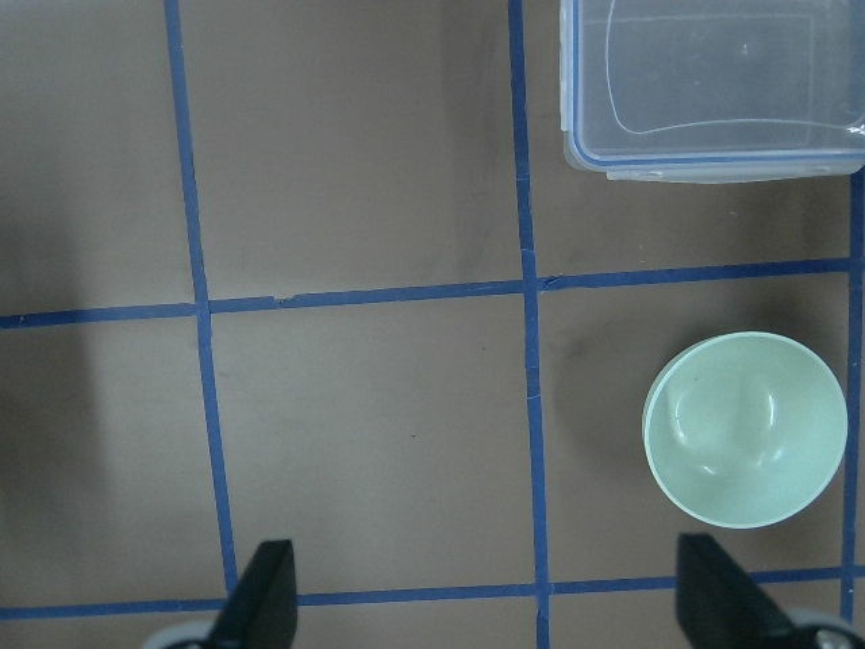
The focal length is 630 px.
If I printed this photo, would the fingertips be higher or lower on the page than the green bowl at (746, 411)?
lower
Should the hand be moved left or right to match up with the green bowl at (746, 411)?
right
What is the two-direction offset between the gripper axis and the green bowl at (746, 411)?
right: 21.9 cm, down: 4.1 cm
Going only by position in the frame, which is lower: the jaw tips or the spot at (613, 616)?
the spot at (613, 616)
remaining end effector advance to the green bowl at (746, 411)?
30.5 cm
